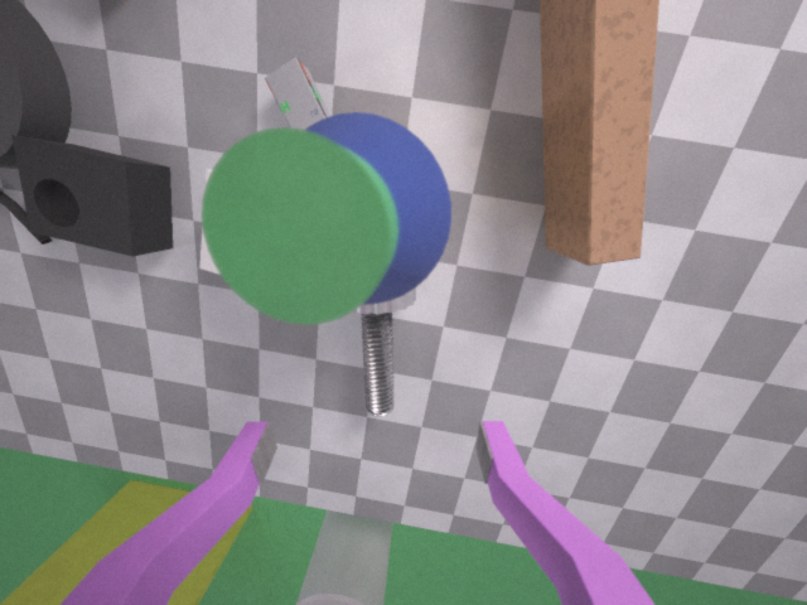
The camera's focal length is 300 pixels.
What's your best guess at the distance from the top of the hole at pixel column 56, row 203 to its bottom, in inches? 0.4 in.
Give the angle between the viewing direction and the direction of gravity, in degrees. 20 degrees.
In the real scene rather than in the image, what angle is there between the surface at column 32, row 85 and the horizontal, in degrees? 90 degrees.
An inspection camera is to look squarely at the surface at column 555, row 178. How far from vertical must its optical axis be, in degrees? 90 degrees.
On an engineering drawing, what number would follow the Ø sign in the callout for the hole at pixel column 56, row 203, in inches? 1.0 in.
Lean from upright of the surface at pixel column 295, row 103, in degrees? 90 degrees.
